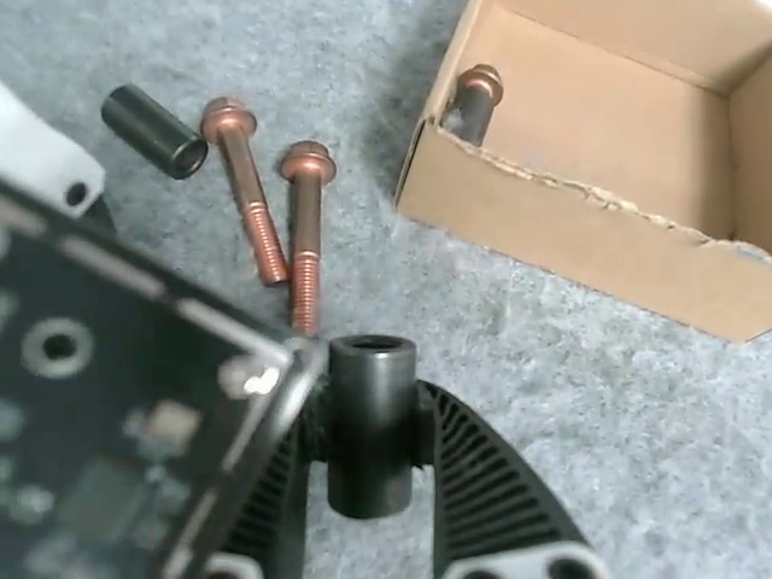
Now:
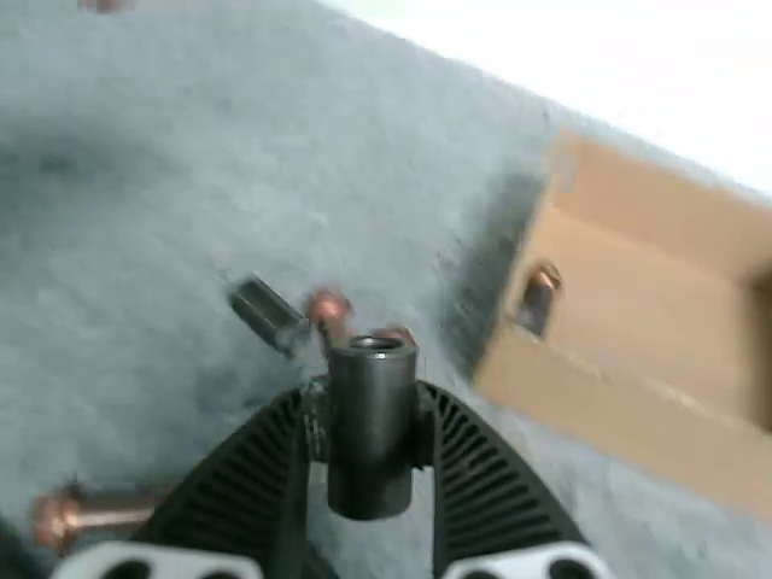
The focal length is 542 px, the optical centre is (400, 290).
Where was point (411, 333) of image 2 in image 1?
[330, 151]
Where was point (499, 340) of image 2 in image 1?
[422, 147]
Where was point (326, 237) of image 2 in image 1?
[223, 39]
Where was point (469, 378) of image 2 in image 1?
[394, 197]
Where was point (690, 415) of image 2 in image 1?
[625, 219]
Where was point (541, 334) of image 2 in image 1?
[474, 145]
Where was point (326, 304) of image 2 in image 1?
[227, 121]
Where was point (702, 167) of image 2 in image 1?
out of view
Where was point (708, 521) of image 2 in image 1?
[637, 328]
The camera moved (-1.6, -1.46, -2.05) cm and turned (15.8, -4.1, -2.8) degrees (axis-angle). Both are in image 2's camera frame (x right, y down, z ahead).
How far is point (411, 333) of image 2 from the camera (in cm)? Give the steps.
Same point in image 1: (330, 151)
Lens distortion: small
Corrected for the turn = (330, 151) rotated by (-15.8, 4.1, 2.8) degrees = (374, 302)
Disparity in x = 374 - 411 = -37 px
Pixels from centre = 374 - 400 = -26 px
Depth = (focal length * move right - pixels from centre * move ahead) / disparity = (542 * (-1.6) - (-26) * (-2.05)) / (-37) = (-867.2 - 53.3) / (-37) = -920.5 / (-37) = 24.9 cm
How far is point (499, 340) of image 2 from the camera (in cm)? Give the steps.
Same point in image 1: (422, 147)
Lens distortion: small
Corrected for the turn = (422, 147) rotated by (-15.8, 4.1, 2.8) degrees = (463, 301)
Disparity in y = 301 - 340 = -39 px
Pixels from centre = 301 - 290 = 11 px
Depth = (focal length * move down - pixels from centre * move ahead) / disparity = (542 * (-1.46) - 11 * (-2.05)) / (-39) = (-791.32 - (-22.55)) / (-39) = -768.77 / (-39) = 19.7 cm
